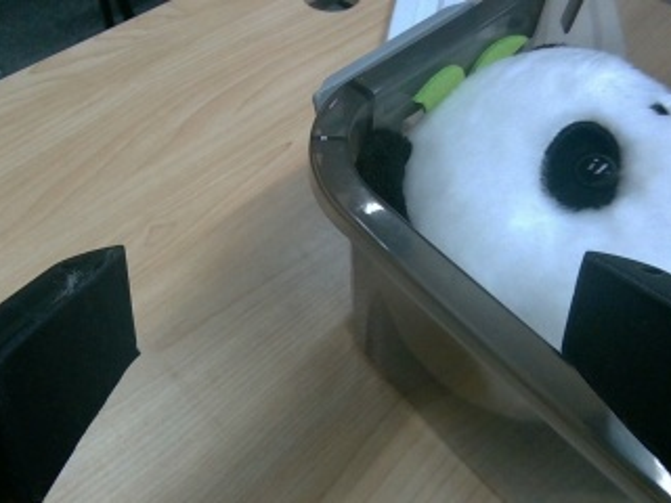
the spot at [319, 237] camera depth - 260 mm
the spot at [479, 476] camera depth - 201 mm
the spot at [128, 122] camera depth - 299 mm
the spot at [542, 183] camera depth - 127 mm
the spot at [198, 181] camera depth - 276 mm
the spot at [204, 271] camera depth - 245 mm
